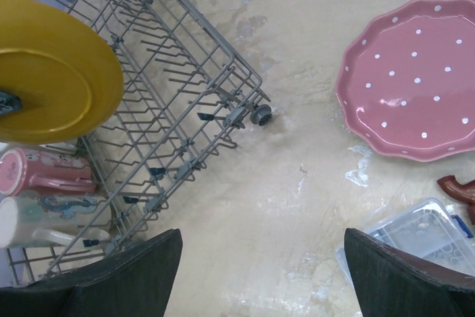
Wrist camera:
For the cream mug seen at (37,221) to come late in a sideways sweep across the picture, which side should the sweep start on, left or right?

right

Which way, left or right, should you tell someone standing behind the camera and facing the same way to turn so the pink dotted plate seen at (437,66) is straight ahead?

right

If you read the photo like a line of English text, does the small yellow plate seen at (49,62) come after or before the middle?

before

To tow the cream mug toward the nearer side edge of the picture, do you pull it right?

no

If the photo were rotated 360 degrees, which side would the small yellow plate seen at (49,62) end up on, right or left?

left

